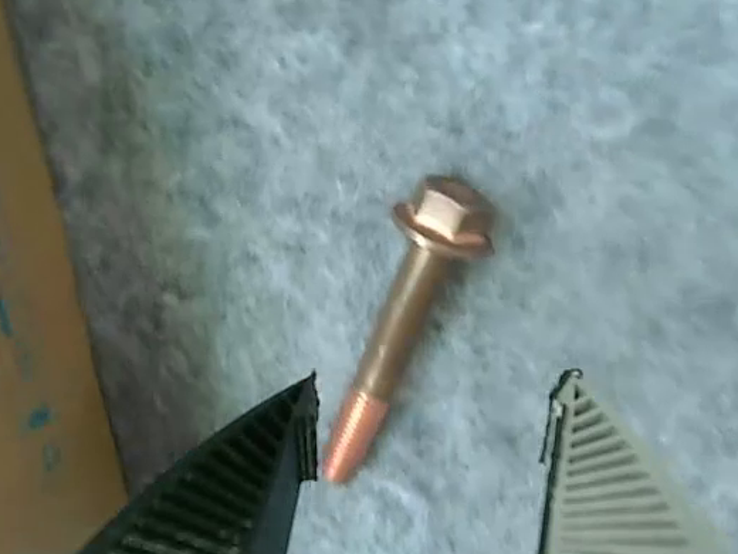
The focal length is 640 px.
Measured from the camera, the closer of the spot at pixel <664, 539> and the spot at pixel <229, 26> is the spot at pixel <664, 539>.
Seen from the camera, the spot at pixel <698, 500> lies at a depth of 15.0 centimetres.
From the lens, the spot at pixel <202, 70> is about 12.7 centimetres away.
